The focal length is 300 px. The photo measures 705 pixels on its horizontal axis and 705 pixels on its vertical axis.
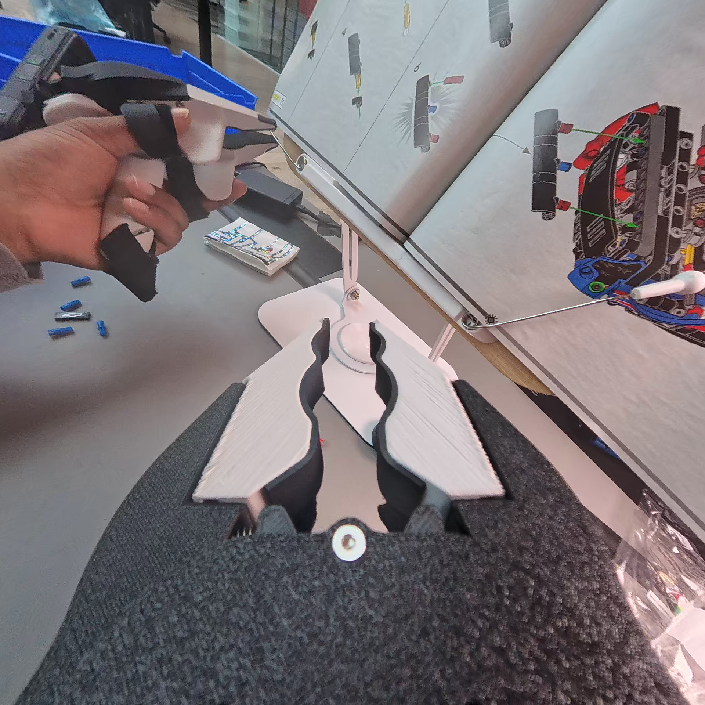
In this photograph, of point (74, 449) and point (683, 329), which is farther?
point (74, 449)

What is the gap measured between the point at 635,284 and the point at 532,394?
285mm

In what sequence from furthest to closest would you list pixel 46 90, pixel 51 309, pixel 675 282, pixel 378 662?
pixel 51 309, pixel 46 90, pixel 675 282, pixel 378 662

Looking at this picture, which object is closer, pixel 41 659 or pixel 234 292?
pixel 41 659

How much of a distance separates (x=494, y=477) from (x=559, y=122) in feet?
0.58

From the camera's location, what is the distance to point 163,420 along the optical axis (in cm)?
24.3

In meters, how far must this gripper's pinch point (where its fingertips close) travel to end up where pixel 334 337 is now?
0.20

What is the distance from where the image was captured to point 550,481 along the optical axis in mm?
66

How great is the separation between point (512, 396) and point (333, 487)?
10.76 inches

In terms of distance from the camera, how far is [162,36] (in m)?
3.38

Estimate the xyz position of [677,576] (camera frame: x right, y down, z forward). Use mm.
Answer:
(305, 210, 277)

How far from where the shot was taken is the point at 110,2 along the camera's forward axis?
75.55 inches

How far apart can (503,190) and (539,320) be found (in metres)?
0.07

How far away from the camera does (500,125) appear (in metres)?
0.17

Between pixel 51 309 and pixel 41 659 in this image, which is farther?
pixel 51 309

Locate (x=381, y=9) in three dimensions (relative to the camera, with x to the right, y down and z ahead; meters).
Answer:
(0.019, -0.220, 0.190)

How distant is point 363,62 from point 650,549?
49.1 cm

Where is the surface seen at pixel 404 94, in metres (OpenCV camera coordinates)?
(0.032, -0.159, 0.182)

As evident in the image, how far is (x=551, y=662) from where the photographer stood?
0.130ft

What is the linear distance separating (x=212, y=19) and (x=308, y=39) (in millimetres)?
6430

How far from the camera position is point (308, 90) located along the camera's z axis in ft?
0.75

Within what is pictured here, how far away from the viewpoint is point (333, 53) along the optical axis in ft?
0.70

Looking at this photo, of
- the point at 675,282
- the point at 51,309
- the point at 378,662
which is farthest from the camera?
the point at 51,309

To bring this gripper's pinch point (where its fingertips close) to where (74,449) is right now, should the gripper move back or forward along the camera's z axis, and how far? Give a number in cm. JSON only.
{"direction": "forward", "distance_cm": 6.0}

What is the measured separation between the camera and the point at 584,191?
146mm

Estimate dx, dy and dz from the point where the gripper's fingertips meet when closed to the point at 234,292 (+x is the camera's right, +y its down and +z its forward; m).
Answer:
(-0.143, -0.058, 0.204)

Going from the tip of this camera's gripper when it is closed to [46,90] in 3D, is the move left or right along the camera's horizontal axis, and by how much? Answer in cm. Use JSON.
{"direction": "left", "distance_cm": 20.4}
